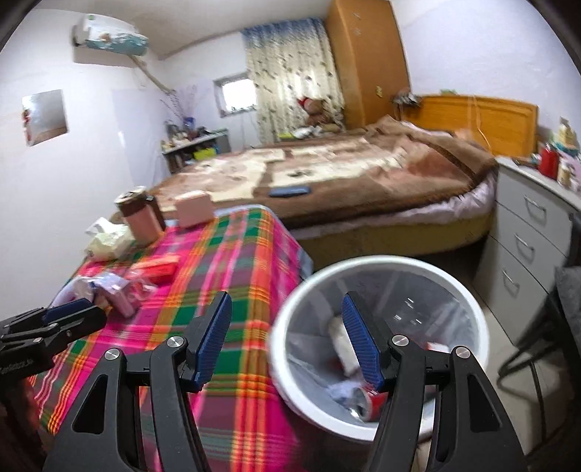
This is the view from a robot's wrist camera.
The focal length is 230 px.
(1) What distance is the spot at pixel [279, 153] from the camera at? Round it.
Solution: 1.5 meters.
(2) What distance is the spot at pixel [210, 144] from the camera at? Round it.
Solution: 2.4 meters.
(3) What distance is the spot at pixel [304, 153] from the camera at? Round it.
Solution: 1.4 meters.
